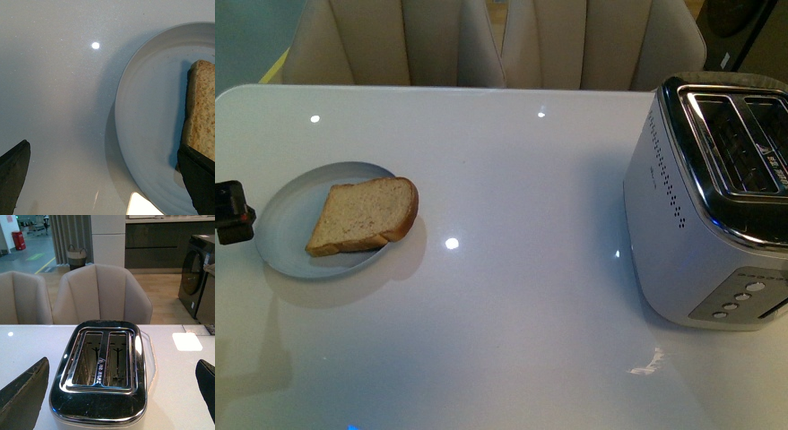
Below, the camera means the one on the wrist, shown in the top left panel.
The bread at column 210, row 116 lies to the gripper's right.
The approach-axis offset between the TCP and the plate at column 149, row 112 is eight centimetres.
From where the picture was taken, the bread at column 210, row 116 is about sixteen centimetres away.
